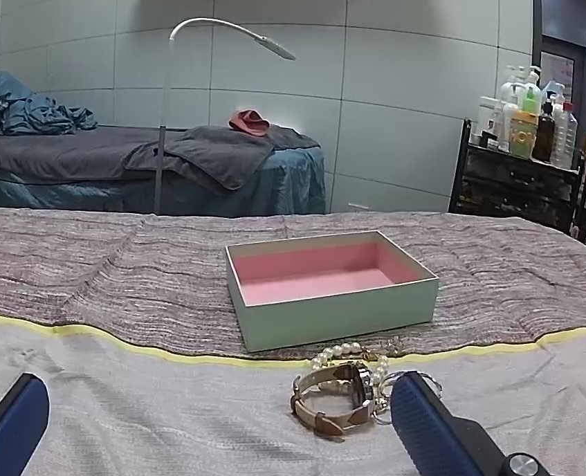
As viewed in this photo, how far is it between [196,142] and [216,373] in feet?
3.08

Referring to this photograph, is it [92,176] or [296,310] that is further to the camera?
[92,176]

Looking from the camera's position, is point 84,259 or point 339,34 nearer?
point 84,259

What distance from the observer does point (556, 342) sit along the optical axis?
14.60 inches

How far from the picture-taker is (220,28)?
66.54 inches

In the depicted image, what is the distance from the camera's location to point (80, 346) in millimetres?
335

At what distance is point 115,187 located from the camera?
118.1cm

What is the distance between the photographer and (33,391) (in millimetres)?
88

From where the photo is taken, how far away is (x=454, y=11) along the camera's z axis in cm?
135.2

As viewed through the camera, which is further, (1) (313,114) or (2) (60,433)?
(1) (313,114)

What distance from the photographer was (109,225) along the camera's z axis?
2.110 feet

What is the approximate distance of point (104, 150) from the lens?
49.00 inches

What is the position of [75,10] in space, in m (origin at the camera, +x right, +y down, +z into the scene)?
(-1.151, -1.307, 1.907)

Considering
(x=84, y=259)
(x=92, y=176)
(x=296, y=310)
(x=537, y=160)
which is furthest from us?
(x=92, y=176)

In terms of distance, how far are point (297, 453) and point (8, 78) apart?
211.7 cm

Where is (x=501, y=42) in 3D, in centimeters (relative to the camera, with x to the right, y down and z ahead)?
(80.0, -71.2, 132.5)

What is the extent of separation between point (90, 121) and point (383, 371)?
1.96 meters

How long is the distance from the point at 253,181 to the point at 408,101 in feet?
2.52

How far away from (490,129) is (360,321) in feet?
3.13

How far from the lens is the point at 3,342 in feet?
1.03

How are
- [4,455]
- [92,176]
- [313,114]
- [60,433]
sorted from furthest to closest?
[313,114], [92,176], [60,433], [4,455]

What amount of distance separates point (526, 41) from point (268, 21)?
3.392ft

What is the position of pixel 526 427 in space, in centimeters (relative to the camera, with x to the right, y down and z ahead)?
(18.5, 13.8, 26.6)
